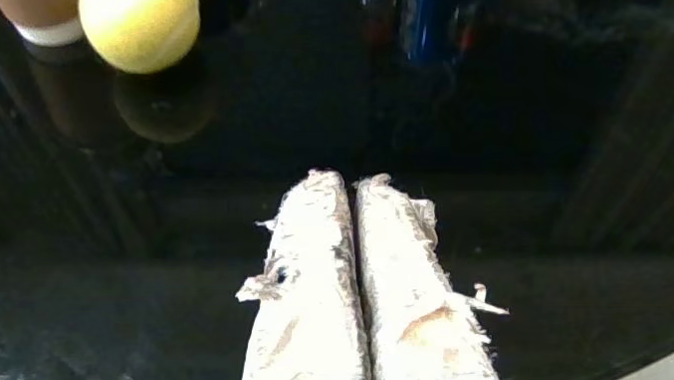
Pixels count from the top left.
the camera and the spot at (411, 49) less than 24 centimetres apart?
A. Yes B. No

B.

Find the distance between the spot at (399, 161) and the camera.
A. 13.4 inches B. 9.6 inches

A.

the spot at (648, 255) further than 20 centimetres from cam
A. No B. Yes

B.

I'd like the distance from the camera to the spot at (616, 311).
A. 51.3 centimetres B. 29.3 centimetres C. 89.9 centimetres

B.

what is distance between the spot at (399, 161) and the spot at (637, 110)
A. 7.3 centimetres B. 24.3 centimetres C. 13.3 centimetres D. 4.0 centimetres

C.

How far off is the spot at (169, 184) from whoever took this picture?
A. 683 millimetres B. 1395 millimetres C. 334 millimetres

C.

